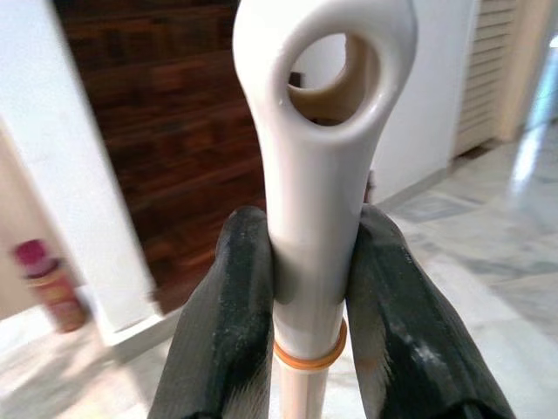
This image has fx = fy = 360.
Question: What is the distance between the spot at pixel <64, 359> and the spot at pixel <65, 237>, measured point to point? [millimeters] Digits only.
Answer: 432

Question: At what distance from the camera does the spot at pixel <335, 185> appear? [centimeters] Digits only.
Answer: 6.8

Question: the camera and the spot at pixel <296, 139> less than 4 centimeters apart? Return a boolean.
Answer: false

